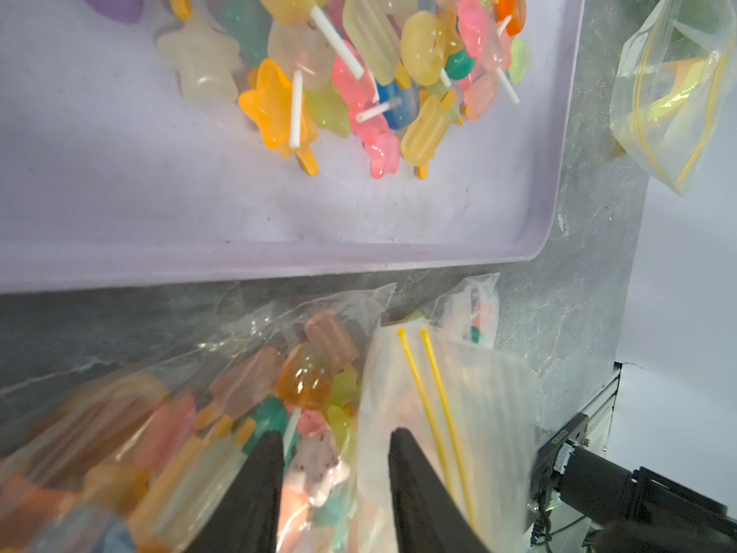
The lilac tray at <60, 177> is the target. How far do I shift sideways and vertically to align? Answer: 63 millimeters left; 74 millimeters up
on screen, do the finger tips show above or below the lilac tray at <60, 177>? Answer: below
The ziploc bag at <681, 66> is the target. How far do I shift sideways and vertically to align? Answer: 314 millimeters right; 117 millimeters up
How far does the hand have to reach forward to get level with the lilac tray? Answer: about 12 millimeters
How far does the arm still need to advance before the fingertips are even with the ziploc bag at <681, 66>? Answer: about 262 millimeters
